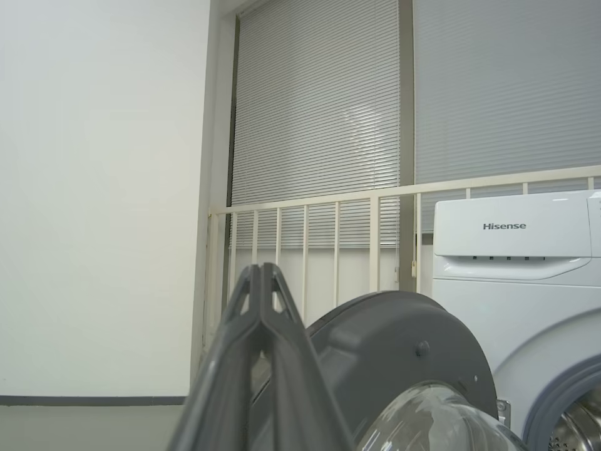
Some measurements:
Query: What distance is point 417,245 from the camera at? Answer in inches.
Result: 41.6 inches
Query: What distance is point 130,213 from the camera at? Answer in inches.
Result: 49.8 inches
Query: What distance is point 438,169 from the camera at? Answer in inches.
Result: 44.0 inches
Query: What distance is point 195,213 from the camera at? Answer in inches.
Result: 54.2 inches
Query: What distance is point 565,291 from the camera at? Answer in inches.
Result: 16.4 inches
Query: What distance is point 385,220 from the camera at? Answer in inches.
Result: 45.1 inches
